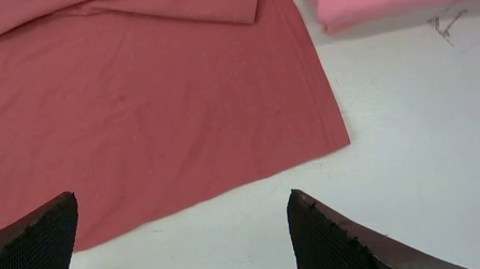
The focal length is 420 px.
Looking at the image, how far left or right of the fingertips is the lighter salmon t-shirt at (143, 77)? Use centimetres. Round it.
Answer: 5 cm left
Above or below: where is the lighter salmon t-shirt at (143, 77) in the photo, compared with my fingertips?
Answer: above
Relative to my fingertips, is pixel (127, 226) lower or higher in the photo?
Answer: lower
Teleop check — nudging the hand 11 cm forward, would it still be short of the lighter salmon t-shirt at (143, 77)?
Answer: yes
